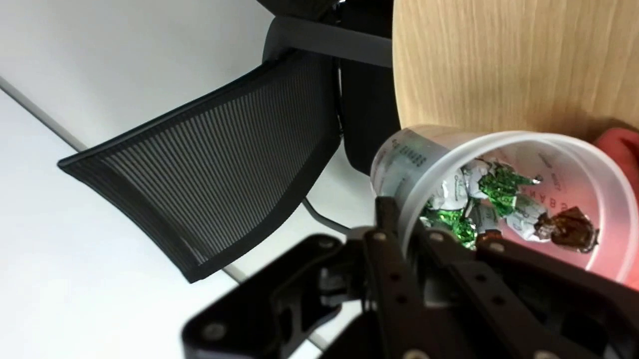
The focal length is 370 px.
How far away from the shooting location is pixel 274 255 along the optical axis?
1.00 metres

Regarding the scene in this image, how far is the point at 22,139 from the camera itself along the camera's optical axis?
2.831 feet

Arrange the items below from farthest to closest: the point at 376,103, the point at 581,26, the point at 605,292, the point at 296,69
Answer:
the point at 376,103 → the point at 296,69 → the point at 581,26 → the point at 605,292

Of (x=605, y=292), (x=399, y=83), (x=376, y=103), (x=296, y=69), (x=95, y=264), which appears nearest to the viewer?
(x=605, y=292)

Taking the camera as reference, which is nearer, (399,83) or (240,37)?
(399,83)

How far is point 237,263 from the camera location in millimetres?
978

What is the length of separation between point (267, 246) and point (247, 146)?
43.7 centimetres

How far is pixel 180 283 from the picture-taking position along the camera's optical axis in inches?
36.90

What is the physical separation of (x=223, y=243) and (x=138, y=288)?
0.31 metres

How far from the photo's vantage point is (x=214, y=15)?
112.1 cm

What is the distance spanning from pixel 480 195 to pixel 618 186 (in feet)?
0.20

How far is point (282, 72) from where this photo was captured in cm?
58.7

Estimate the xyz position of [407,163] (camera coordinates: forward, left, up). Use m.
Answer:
(0.173, -0.040, 0.008)

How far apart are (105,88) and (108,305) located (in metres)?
0.54

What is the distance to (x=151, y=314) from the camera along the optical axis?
0.91 meters

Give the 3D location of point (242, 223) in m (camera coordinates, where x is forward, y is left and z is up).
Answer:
(0.767, 0.169, -0.090)

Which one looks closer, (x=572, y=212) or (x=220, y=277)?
(x=572, y=212)

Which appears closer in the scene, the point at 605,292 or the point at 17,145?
the point at 605,292

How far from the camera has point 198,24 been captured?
1.09m

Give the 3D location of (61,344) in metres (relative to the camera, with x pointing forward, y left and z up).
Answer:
(0.829, 0.592, -0.370)

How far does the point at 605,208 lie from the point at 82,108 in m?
1.06

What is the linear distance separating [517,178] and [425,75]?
12.9 cm

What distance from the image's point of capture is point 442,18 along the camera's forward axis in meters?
0.25
